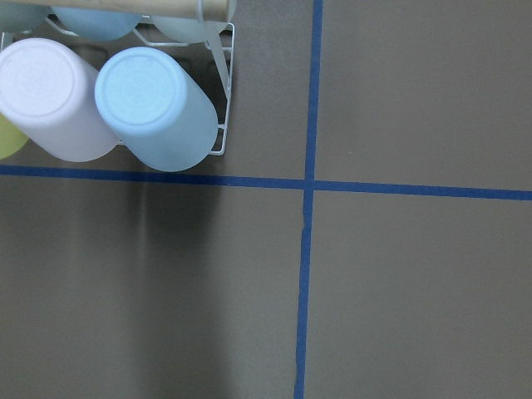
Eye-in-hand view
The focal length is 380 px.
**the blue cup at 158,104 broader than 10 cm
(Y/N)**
N

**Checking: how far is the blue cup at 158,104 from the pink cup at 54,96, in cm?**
6.4 cm

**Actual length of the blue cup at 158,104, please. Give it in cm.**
9.6 cm

